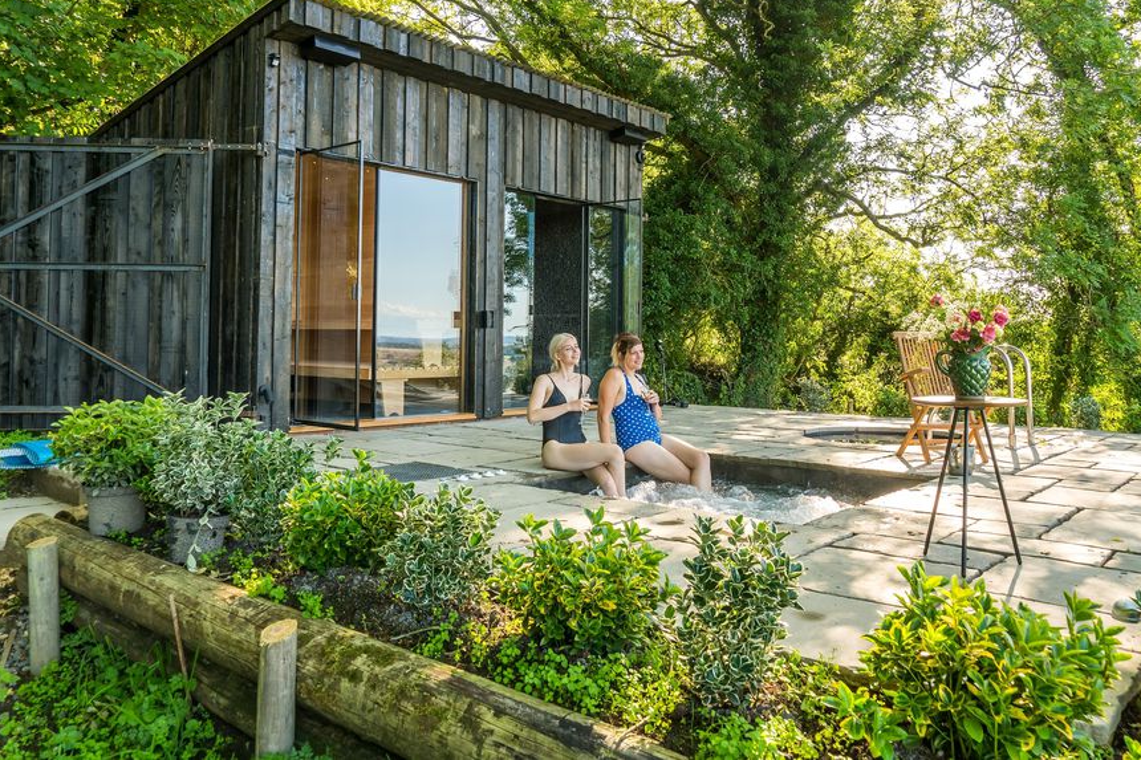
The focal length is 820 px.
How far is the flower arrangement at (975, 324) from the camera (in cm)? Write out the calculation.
Endpoints: (930, 306), (1005, 306)
Real span ≈ 28.4 cm
Span in the image = 1005 - 930 = 75 px
Distance from the camera = focal length × real span / span in the image = 820 × 28.4 / 75 = 310.5 cm
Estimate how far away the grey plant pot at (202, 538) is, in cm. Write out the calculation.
Endpoints: (166, 524), (229, 524)
Real span ≈ 23.4 cm
Span in the image = 229 - 166 = 63 px
Distance from the camera = focal length × real span / span in the image = 820 × 23.4 / 63 = 304.6 cm
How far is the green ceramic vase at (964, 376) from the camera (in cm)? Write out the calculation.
Endpoints: (937, 365), (992, 365)
Real span ≈ 19.9 cm
Span in the image = 992 - 937 = 55 px
Distance from the camera = focal length × real span / span in the image = 820 × 19.9 / 55 = 296.7 cm
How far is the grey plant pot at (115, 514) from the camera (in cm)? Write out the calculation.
Endpoints: (86, 510), (146, 510)
Real span ≈ 24.4 cm
Span in the image = 146 - 86 = 60 px
Distance from the camera = focal length × real span / span in the image = 820 × 24.4 / 60 = 333.5 cm
